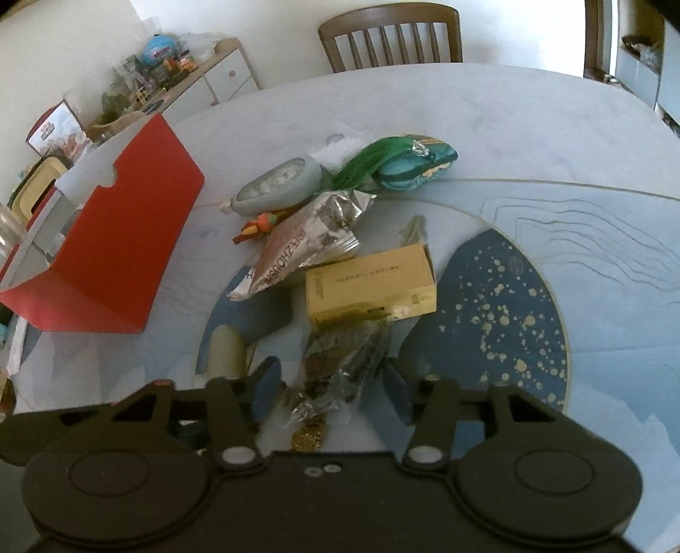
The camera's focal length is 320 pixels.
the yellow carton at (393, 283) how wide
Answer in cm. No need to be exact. approximately 3 centimeters
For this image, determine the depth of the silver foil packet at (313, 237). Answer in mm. approximately 178 millimeters
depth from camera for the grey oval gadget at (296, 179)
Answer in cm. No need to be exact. approximately 22 centimeters
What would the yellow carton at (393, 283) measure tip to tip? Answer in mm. approximately 70 millimeters
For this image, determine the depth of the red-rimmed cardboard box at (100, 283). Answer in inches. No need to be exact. approximately 8 inches
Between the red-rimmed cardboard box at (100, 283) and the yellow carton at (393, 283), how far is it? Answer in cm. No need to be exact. approximately 22 centimeters
